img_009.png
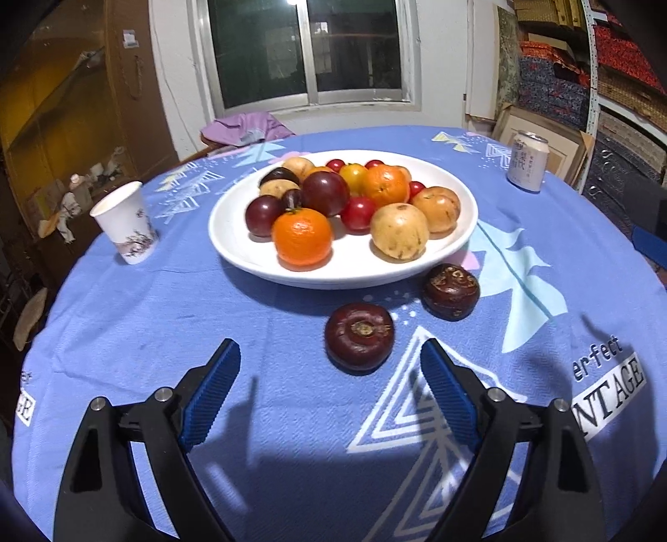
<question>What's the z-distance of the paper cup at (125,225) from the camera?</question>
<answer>21.3 cm</answer>
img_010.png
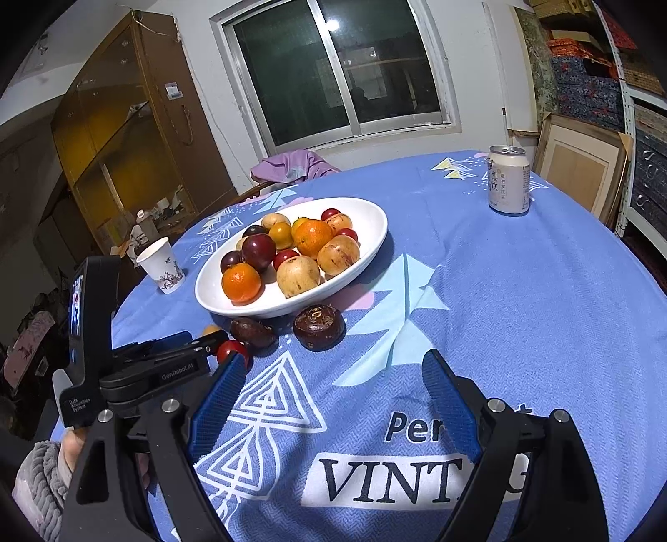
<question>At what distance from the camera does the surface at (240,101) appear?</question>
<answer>113.7 cm</answer>
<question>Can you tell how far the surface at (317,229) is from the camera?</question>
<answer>28.3 cm</answer>
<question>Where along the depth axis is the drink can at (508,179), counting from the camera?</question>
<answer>25.6 cm</answer>
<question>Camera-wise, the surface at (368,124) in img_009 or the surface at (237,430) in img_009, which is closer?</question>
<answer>the surface at (237,430) in img_009</answer>
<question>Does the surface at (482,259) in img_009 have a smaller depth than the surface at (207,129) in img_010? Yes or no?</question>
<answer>yes</answer>
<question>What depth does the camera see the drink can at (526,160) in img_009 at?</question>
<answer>26.9 cm</answer>
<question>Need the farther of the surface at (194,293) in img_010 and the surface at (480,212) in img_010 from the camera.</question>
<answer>the surface at (194,293) in img_010</answer>
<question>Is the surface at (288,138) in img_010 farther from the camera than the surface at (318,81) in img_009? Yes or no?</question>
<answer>yes</answer>
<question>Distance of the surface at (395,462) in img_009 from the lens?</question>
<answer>10.1 cm</answer>
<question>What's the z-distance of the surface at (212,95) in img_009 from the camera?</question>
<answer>106.6 cm</answer>
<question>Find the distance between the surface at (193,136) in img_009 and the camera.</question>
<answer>111.2 cm</answer>
